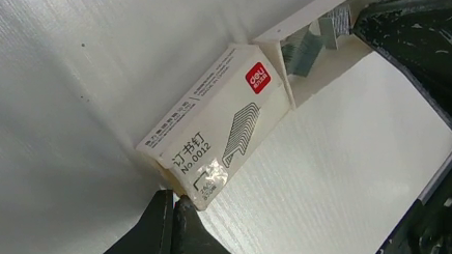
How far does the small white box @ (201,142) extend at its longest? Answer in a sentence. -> From one end to the other, the small white box @ (201,142) is roughly 5.3 cm.
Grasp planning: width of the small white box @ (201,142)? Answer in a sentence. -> The width across the small white box @ (201,142) works out to 3.1 cm.
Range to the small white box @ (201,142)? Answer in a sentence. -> The camera's distance to the small white box @ (201,142) comes out to 13.2 cm.
